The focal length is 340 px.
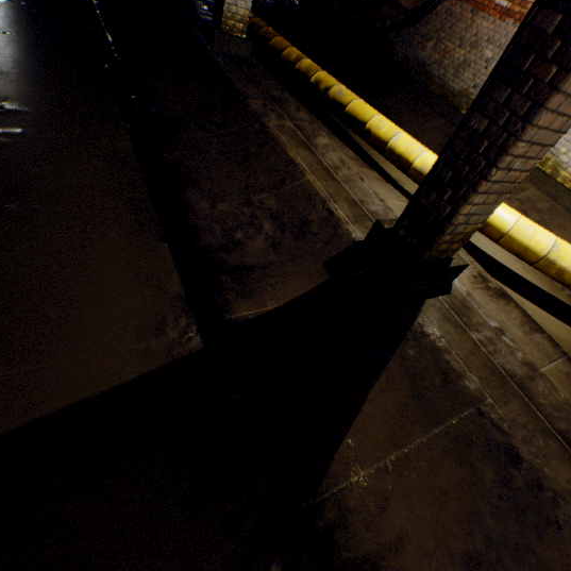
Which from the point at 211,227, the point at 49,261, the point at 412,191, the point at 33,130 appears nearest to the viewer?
the point at 49,261

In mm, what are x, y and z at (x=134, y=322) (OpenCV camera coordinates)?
(-1016, 249, 2353)

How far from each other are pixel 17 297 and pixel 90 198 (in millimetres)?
1143

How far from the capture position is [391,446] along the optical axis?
2.09m

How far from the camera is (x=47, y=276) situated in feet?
7.83

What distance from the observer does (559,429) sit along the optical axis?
7.28ft

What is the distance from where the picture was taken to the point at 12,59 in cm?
418

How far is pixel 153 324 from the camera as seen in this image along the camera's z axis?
2385 millimetres

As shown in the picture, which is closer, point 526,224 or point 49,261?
point 49,261

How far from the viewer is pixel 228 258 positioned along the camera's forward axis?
2.83 metres

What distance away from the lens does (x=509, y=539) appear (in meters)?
1.81

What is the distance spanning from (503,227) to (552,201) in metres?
2.84

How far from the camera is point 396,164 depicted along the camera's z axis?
15.6 ft

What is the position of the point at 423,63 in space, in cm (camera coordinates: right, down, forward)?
(322, -517, 771)

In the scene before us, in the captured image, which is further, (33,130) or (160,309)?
(33,130)

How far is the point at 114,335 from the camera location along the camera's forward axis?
2.25 m

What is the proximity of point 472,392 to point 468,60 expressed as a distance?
24.8 feet

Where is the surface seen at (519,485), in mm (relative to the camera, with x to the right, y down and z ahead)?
(1354, 1153, 1922)

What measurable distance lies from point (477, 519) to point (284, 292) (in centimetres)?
186

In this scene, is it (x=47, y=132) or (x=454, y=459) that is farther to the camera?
(x=47, y=132)

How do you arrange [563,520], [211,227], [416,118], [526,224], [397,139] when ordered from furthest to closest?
[416,118], [397,139], [526,224], [211,227], [563,520]

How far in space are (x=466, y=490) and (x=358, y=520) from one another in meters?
0.68

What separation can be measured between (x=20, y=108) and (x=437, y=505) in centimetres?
497
